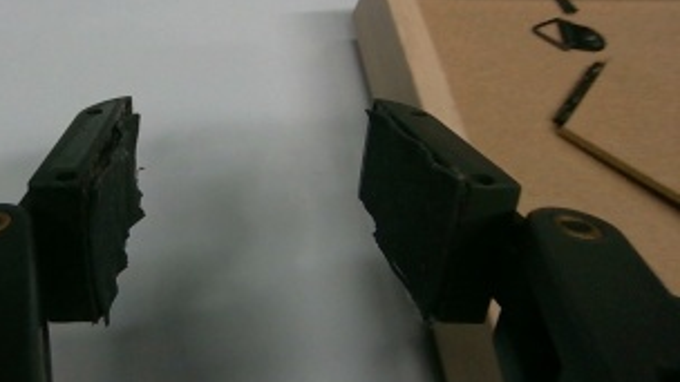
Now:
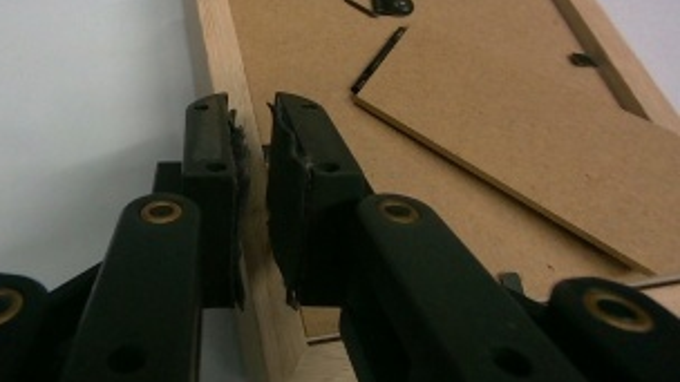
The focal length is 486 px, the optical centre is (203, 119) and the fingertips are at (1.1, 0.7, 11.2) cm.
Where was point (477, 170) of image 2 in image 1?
out of view
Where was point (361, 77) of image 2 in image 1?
[563, 108]
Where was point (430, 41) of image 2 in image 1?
[631, 78]
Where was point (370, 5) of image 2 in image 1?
[560, 38]
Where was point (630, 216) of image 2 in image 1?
out of view
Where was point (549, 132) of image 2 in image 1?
out of view
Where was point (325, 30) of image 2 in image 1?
[518, 60]
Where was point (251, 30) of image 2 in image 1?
[445, 55]
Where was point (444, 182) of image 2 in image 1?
[662, 222]
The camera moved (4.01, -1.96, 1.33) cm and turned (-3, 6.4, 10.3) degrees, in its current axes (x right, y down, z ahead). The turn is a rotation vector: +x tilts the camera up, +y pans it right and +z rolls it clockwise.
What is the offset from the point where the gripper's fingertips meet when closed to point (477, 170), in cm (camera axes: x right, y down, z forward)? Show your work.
Same point in image 1: out of view, so can't triangulate
Estimated depth ≈ 11.3 cm
Right of the camera = (x − centre x) × depth / focal length = (477 − 203) × 11.3 / 486 = 6.4 cm
Down from the camera = (y − centre y) × depth / focal length = (170 − 119) × 11.3 / 486 = 1.2 cm
Offset = (right, down, depth) − fingertips = (6.4, 1.2, 11.3) − (1.1, 0.7, 11.2) = (5.3, 0.5, 0.1) cm
Between the fingers? no
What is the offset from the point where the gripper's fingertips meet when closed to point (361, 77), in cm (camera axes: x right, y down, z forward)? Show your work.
Same point in image 1: (563, 108)
Lens distortion: small
Corrected for the turn = (563, 108) rotated by (3, -6.4, -10.3) degrees = (478, 29)
Shift in x = 478 − 361 = 117 px
Pixels from centre = 478 − 203 = 275 px
Depth = (focal length × move right − pixels from centre × move ahead) / shift = (486 × 4.01 − 275 × 1.33) / 117 = (1948.86 − 365.75) / 117 = 1583.11 / 117 = 13.5 cm
Right of the camera = (x − centre x) × depth / focal length = (361 − 203) × 13.5 / 486 = 4.4 cm
Down from the camera = (y − centre y) × depth / focal length = (77 − 119) × 13.5 / 486 = -1.2 cm
Offset = (right, down, depth) − fingertips = (4.4, -1.2, 13.5) − (1.1, 0.7, 11.2) = (3.3, -1.9, 2.3) cm
Between the fingers? no
